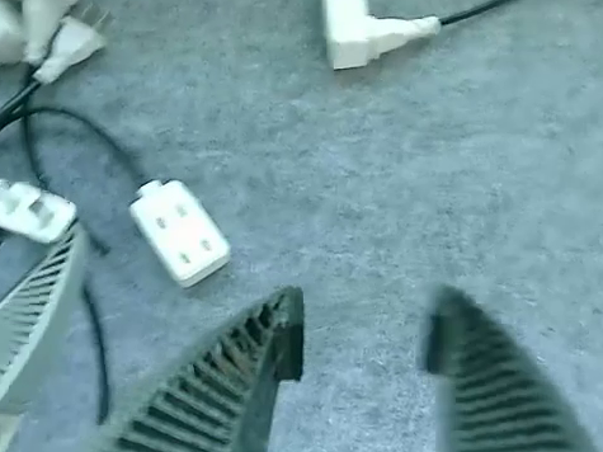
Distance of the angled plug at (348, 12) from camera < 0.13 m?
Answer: no
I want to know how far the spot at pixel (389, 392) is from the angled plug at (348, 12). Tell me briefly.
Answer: The spot at pixel (389, 392) and the angled plug at (348, 12) are 0.19 m apart.
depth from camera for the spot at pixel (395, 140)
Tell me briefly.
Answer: The distance between the lens and the spot at pixel (395, 140) is 0.30 m.
